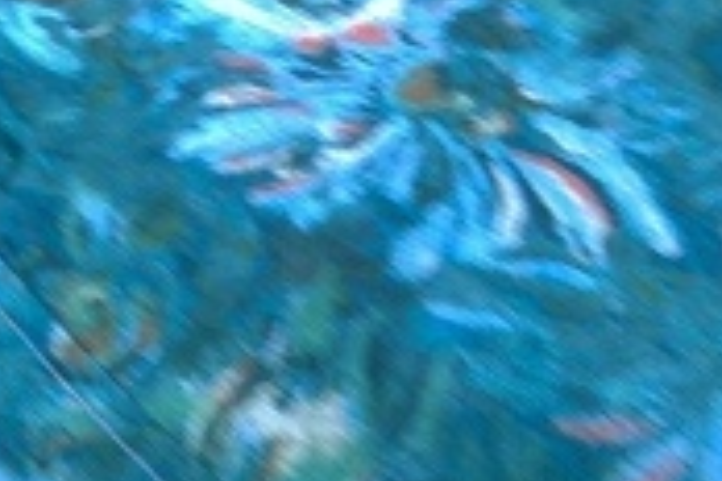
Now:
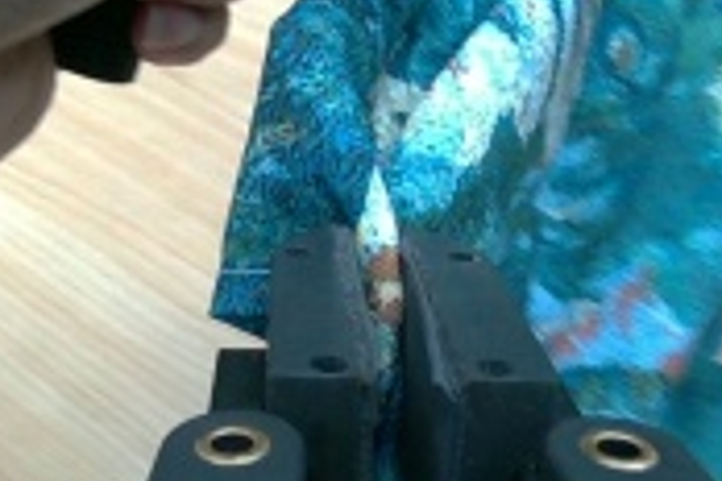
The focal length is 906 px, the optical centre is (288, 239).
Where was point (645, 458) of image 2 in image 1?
on the gripper
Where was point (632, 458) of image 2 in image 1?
on the gripper
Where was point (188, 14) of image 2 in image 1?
out of view
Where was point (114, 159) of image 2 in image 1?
out of view
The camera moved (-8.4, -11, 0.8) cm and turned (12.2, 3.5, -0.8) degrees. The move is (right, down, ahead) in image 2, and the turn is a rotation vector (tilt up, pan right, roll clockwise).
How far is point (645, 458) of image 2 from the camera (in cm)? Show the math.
In image 1: it moves with the camera, so can't triangulate
Depth: about 6.9 cm
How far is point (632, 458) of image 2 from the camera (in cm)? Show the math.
In image 1: it moves with the camera, so can't triangulate
Depth: about 7.0 cm
